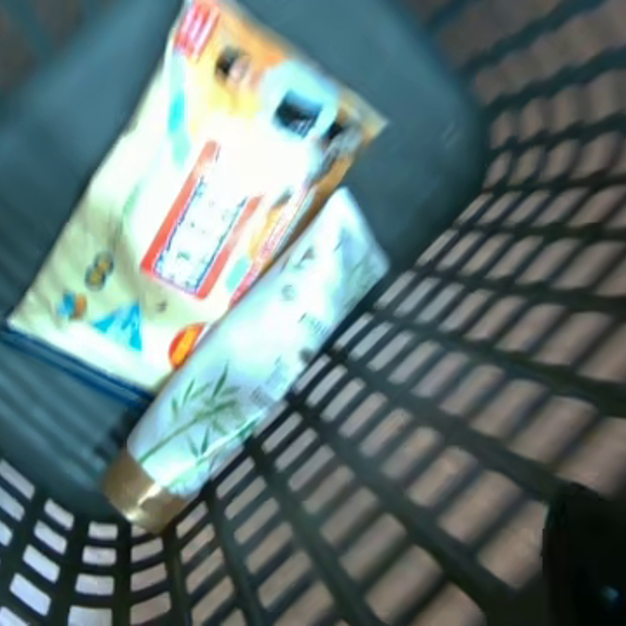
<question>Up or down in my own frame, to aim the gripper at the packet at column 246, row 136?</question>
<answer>Up.</answer>
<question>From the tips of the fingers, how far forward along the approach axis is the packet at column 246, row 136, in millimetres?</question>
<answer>242 mm.</answer>
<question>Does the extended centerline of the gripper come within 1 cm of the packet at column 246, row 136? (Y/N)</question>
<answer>N.</answer>
